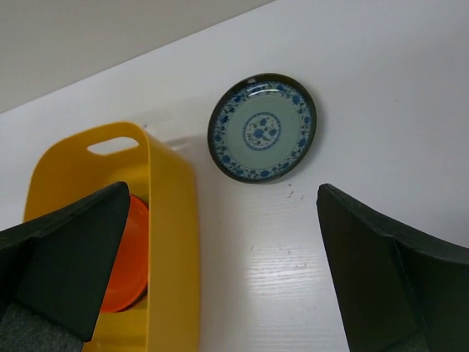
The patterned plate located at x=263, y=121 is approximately 149mm in width.
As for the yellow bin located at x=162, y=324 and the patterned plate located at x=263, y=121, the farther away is the patterned plate.
